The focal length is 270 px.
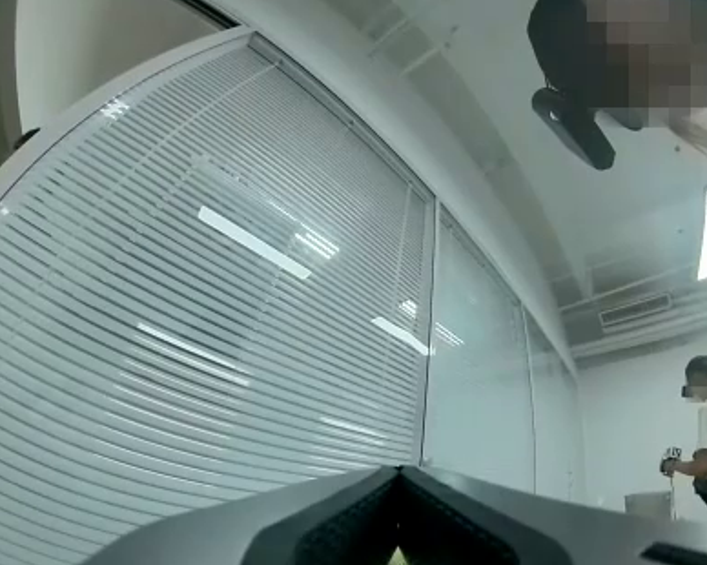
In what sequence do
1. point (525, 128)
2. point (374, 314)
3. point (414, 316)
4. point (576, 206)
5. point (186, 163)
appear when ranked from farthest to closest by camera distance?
point (576, 206) > point (525, 128) > point (414, 316) > point (374, 314) > point (186, 163)

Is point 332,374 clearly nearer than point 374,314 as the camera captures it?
Yes

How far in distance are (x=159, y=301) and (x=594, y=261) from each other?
11.505 feet

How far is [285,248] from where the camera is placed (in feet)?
2.312

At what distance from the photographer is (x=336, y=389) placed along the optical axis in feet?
2.066

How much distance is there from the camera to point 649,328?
2.078m

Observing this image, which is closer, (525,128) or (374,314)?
(374,314)

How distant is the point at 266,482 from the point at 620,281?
3862 millimetres

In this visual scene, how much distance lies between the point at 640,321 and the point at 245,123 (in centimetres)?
397.1

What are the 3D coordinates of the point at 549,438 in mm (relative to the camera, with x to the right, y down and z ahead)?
(1346, 1045, 1396)

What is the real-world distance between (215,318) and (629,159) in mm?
2918

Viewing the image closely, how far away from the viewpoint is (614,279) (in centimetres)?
240.3

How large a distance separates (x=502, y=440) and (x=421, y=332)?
2.262ft

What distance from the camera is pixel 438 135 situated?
1752 mm

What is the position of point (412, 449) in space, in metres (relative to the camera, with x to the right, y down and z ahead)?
(0.161, 0.476, 0.679)

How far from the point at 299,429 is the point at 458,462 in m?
0.601

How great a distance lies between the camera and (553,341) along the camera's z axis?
215.8 cm

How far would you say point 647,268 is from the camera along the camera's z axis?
212.7 cm

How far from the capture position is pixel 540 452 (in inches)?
48.23

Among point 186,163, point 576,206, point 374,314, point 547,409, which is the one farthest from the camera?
point 576,206

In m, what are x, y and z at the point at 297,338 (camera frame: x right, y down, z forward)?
(-0.130, 0.125, 0.627)

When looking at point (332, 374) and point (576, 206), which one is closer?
point (332, 374)

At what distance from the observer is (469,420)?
2.918 feet
